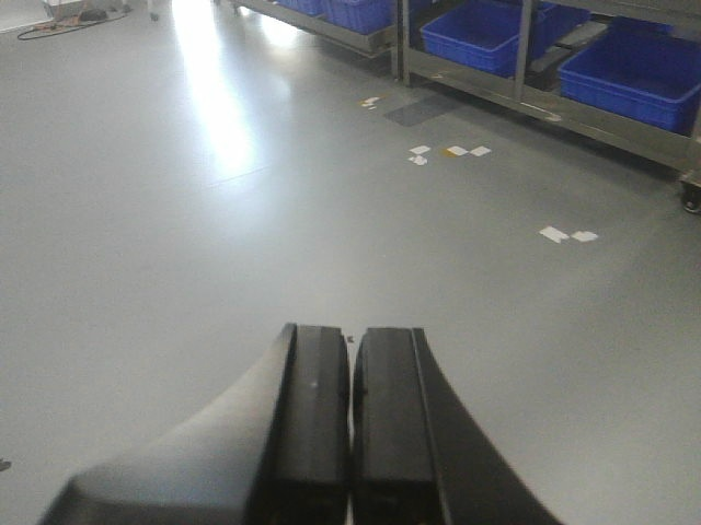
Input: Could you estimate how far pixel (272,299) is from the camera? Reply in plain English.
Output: About 145 cm from the camera.
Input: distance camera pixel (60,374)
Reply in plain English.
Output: Looks like 130 cm.
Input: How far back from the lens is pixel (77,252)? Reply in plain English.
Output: That's 171 cm.
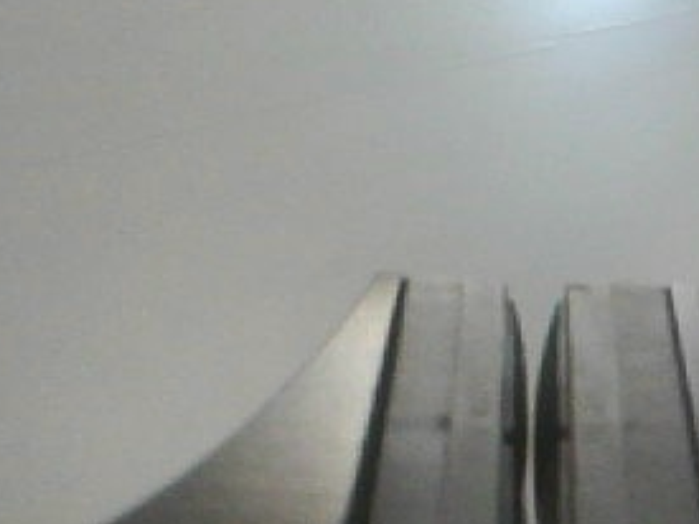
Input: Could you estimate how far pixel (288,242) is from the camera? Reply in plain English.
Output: About 149 cm from the camera.
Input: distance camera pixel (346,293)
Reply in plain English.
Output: Looks like 141 cm.
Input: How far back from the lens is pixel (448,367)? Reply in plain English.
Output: That's 12 cm.
